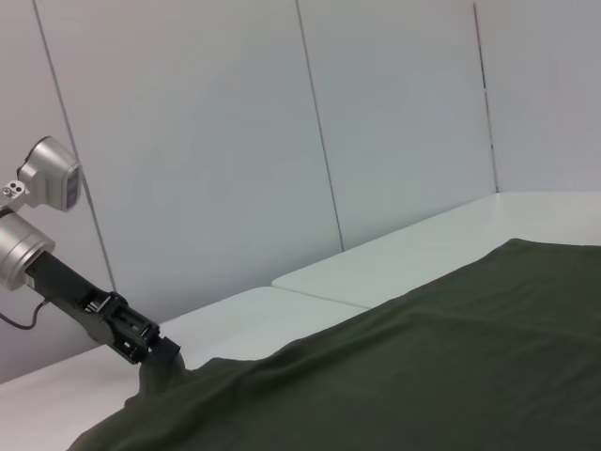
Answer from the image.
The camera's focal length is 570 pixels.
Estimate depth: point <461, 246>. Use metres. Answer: 0.887 meters
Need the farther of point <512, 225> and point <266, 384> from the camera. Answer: point <512, 225>
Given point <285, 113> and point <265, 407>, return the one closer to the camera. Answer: point <265, 407>
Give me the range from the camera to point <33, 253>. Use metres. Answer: 0.578 meters
